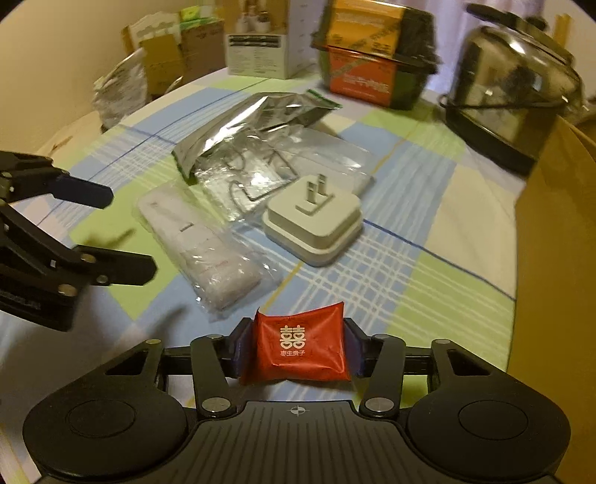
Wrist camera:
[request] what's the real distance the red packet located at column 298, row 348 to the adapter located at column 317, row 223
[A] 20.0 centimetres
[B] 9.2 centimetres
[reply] B
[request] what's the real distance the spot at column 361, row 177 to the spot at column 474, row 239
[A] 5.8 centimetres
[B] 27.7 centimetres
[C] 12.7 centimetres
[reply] C
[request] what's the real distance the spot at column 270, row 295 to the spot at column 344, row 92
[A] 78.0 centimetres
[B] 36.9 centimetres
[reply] B
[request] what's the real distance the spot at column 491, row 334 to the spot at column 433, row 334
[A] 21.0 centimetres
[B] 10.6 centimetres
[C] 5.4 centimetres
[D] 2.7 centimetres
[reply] C
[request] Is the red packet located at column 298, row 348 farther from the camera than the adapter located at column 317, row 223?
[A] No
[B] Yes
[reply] A
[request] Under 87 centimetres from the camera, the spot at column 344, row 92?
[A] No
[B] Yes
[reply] B
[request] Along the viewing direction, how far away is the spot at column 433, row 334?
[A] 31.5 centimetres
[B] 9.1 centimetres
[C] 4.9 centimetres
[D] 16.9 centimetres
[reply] D
